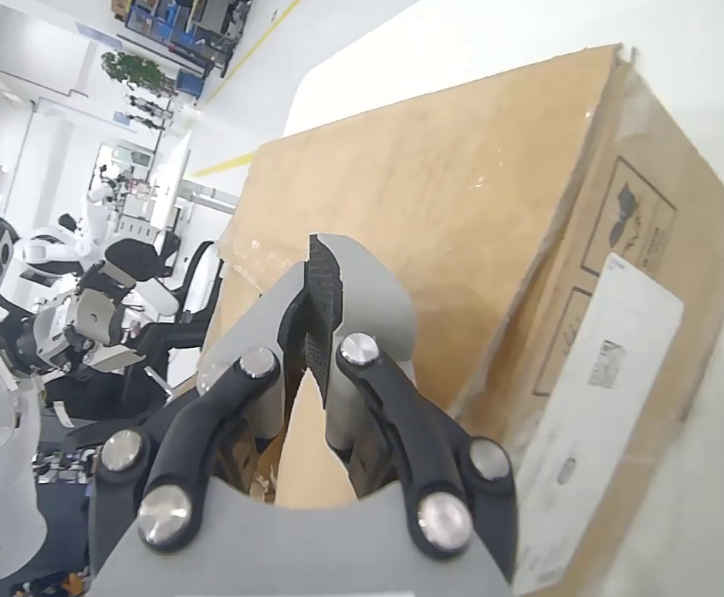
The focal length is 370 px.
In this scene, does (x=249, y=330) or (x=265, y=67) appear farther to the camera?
(x=265, y=67)

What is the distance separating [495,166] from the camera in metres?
0.116

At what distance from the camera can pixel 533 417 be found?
0.117 meters

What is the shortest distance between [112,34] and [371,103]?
5.212 meters

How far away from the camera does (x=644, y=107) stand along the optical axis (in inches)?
4.01

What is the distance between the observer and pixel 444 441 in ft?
0.239

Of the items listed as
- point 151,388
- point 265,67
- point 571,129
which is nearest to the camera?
point 571,129

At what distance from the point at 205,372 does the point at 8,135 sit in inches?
305.55

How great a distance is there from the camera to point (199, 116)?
5011 mm

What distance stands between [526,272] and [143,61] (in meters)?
6.008

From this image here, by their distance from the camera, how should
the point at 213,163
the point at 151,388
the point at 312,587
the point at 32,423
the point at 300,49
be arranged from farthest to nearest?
1. the point at 213,163
2. the point at 300,49
3. the point at 151,388
4. the point at 32,423
5. the point at 312,587

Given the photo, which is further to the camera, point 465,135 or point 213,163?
point 213,163

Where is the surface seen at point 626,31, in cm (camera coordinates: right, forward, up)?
(18.1, 24.1, 18.0)

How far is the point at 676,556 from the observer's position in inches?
7.44

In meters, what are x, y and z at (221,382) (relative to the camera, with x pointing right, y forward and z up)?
(-0.030, 0.078, -0.018)

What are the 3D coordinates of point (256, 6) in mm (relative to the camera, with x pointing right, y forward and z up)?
(-1227, 3867, 3440)

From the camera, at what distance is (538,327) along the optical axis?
10.5cm

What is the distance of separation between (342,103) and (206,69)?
5390 mm

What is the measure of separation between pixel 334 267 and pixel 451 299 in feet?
0.135

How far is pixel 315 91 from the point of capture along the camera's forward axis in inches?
25.90

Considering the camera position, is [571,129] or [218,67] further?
[218,67]

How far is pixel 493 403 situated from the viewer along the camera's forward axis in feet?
0.365

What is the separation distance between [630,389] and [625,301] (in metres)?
0.042
